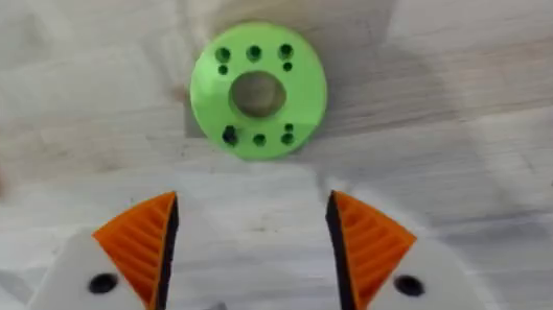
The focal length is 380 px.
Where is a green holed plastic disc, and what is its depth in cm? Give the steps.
Pixel: (258, 47)
Opposite edges: (258, 22), (258, 159)
Apparent size = 159 − 22 = 137 px
Actual size ≈ 8.8 cm
Depth = focal length × actual size ÷ apparent size = 380 × 8.8 ÷ 137 = 24.4 cm
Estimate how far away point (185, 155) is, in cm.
29.6
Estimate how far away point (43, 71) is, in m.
0.274
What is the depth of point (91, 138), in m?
0.297
